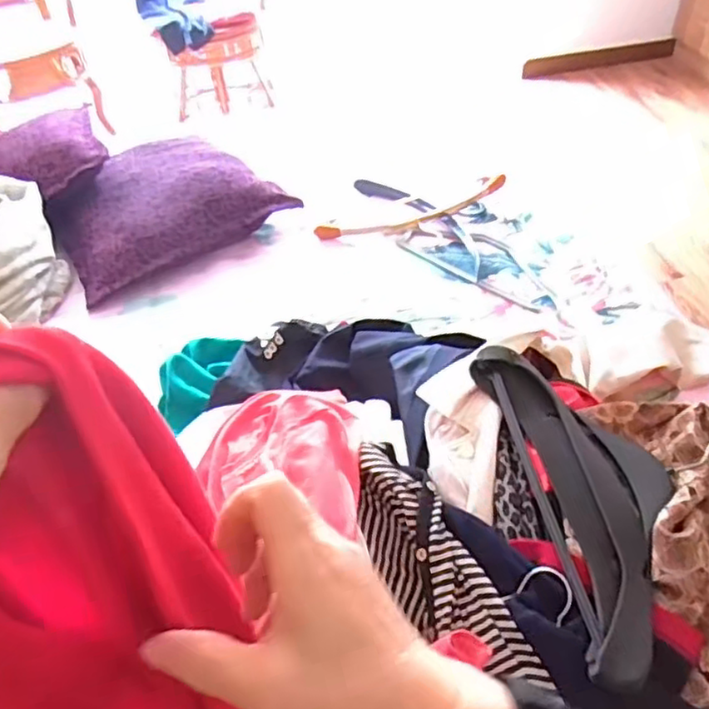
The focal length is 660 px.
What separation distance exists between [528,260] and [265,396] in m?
0.590

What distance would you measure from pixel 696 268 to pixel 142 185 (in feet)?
4.968

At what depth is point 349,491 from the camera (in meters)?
0.735

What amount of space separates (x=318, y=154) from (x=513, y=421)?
7.040 ft

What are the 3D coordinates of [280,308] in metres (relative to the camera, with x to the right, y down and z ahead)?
(-0.130, -0.081, 1.163)

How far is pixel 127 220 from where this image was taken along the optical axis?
1249 millimetres

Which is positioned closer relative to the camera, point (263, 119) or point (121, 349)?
point (121, 349)

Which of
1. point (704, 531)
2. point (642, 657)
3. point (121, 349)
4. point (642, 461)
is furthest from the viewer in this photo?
point (121, 349)

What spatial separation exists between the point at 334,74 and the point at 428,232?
1714 millimetres

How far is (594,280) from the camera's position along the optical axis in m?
1.143

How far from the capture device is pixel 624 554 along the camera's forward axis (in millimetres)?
636

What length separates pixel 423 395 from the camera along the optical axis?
82.0cm

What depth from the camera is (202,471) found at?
773mm

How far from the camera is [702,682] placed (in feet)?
1.983

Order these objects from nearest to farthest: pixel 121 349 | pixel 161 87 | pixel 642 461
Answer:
pixel 642 461 → pixel 121 349 → pixel 161 87

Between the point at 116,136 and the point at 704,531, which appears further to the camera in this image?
the point at 116,136

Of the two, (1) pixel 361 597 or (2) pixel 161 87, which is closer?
(1) pixel 361 597

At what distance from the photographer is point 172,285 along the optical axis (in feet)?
4.039

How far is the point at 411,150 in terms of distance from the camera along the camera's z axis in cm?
267.1

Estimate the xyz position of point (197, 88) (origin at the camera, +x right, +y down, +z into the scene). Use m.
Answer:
(-0.623, -1.056, 2.622)

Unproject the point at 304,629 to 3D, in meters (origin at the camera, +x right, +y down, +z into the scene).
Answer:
(-0.019, 0.104, 0.251)

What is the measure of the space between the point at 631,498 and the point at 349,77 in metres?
2.384

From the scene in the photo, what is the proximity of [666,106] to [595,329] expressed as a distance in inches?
72.07
